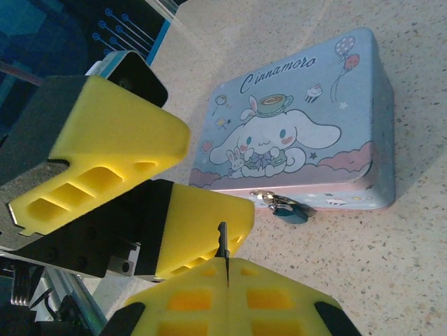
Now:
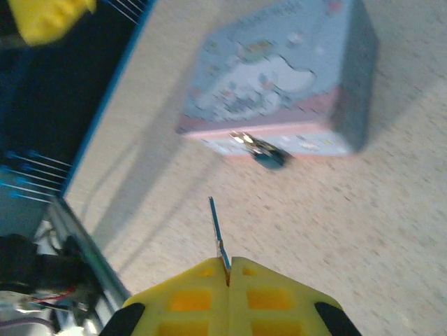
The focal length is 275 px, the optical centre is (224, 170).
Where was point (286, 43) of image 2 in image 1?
[304, 97]
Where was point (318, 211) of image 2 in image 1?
[351, 272]
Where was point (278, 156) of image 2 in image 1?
[300, 210]
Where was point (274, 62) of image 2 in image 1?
[294, 117]
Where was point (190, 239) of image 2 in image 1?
hidden
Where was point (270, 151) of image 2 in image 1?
[291, 205]
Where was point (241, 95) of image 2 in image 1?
[259, 150]
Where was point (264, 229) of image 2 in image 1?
hidden
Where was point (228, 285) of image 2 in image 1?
on the gripper
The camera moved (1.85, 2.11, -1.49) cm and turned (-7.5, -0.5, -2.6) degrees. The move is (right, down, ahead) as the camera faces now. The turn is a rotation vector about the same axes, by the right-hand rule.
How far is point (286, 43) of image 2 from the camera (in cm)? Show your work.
Match in image 1: (304, 97)
Lens distortion: small
With the camera's turn undone = (304, 97) rotated by (7.5, 0.5, 2.6) degrees = (314, 61)
Parallax in x = 314 − 286 = 28 px
Pixels from centre = 314 − 224 = 90 px
Depth = (focal length × move right − pixels from centre × move ahead) / parallax = (275 × 1.85 − 90 × (-1.49)) / 28 = (508.75 − (-134.1)) / 28 = 642.85 / 28 = 23.0 cm
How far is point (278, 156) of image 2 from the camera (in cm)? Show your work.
Match in image 1: (300, 210)
Lens distortion: small
With the camera's turn undone = (300, 210) rotated by (7.5, 0.5, 2.6) degrees = (301, 177)
Parallax in x = 301 − 278 = 23 px
Pixels from centre = 301 − 224 = 77 px
Depth = (focal length × move right − pixels from centre × move ahead) / parallax = (275 × 1.85 − 77 × (-1.49)) / 23 = (508.75 − (-114.73)) / 23 = 623.48 / 23 = 27.1 cm
